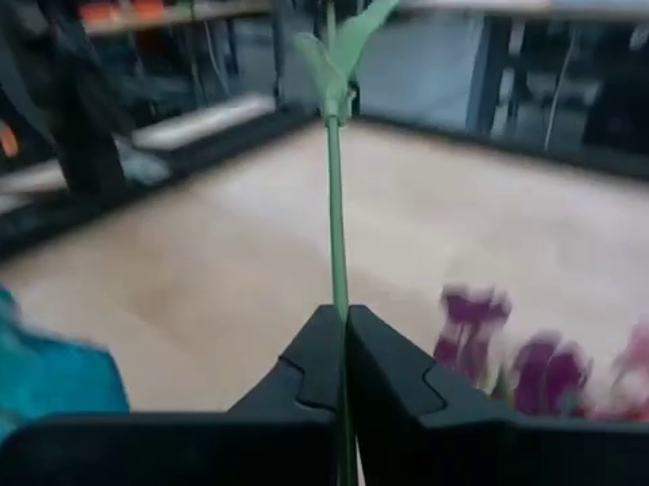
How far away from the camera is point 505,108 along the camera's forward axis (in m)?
2.859

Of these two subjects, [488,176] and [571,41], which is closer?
[488,176]

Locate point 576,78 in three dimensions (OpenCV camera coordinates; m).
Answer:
(1.346, -0.878, 2.381)

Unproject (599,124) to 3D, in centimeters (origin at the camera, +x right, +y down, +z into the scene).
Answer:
(137.1, -59.0, 222.6)

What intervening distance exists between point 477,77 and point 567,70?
60.7 cm

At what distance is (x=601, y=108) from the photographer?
2198 mm

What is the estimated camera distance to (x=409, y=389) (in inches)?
2.55

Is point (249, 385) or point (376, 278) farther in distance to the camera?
point (376, 278)

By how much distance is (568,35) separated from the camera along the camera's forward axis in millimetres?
2346

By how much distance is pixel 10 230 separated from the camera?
14.77 inches

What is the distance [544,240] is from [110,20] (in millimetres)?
2883

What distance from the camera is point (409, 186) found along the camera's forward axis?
18.94 inches

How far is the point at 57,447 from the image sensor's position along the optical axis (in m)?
0.033

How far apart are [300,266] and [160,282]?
11.5cm

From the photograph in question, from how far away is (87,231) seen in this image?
41.4cm

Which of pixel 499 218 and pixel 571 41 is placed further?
pixel 571 41

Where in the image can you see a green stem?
(335,231)

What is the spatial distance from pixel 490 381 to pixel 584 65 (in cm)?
262.3
